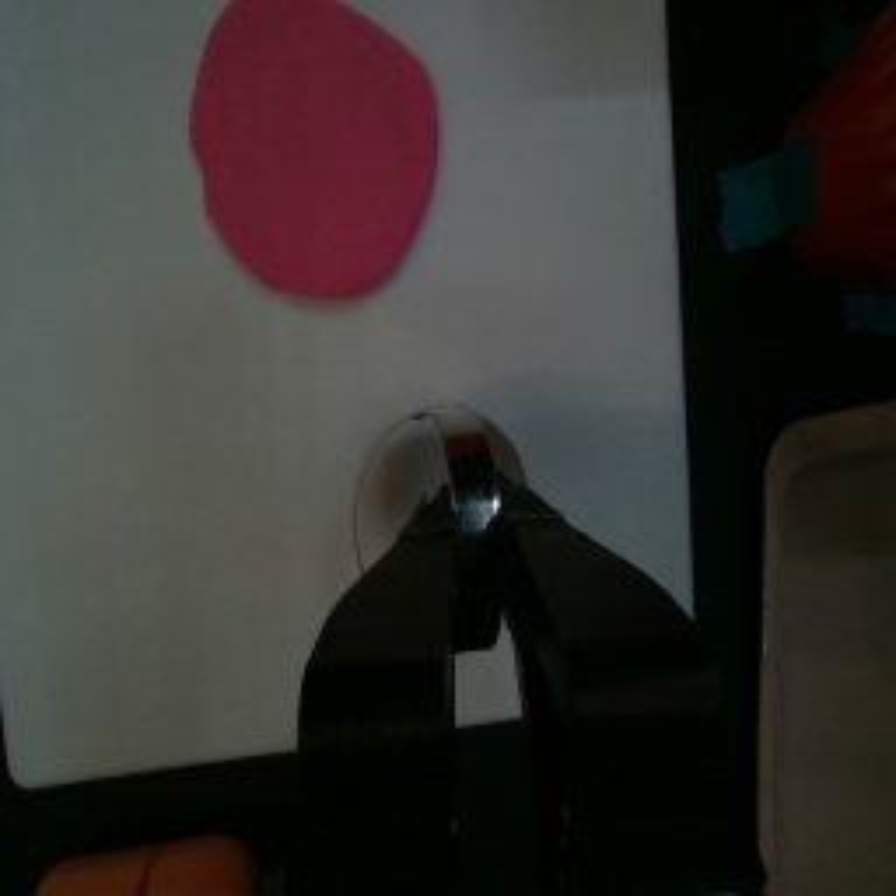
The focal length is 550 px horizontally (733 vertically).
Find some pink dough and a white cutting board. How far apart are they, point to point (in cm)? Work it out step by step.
Pink dough: pixel (316, 148), depth: about 19.1 cm
White cutting board: pixel (141, 526), depth: about 20.0 cm
Difference in the image plane: about 12.1 cm
Depth difference = 20.0 - 19.1 = 0.9 cm
Straight-line distance = sqrt(difference in the image plane^2 + depth difference^2) = sqrt(12.1^2 + 0.9^2) = 12.1 cm
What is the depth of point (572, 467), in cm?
20.7
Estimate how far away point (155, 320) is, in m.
0.200
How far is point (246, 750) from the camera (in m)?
0.210
